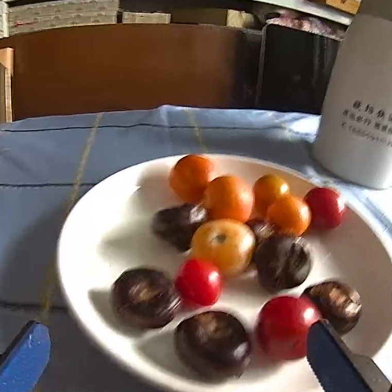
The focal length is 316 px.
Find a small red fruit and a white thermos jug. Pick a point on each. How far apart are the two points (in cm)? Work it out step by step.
Small red fruit: at (198, 281), depth ~ 19.1 cm
White thermos jug: at (368, 89), depth ~ 31.3 cm
Offset in the image plane ~ 31.4 cm
Depth offset = 31.3 - 19.1 = 12.2 cm
Total distance = sqrt(offset in the image plane**2 + depth offset**2) = sqrt(31.4**2 + 12.2**2) = 33.7 cm
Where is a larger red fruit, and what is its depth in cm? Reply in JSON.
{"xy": [323, 207], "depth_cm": 25.5}
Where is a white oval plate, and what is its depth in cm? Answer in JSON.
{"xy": [89, 227], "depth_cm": 23.7}
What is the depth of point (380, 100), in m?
0.310
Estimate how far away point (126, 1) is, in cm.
88.9
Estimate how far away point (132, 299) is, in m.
0.180
